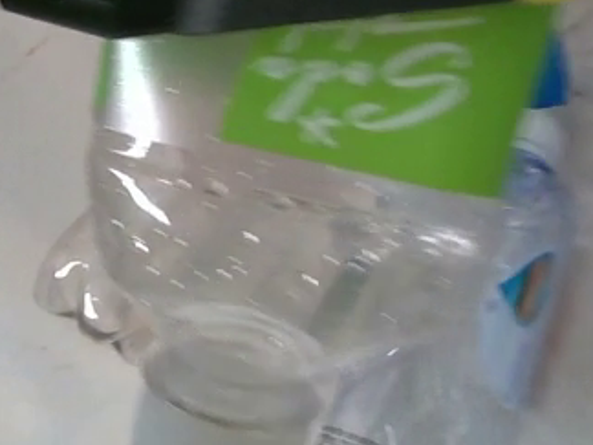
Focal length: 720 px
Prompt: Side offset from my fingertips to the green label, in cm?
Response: right 1.5 cm

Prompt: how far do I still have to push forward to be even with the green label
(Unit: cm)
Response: 2.3 cm

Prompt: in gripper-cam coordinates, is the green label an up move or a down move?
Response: up

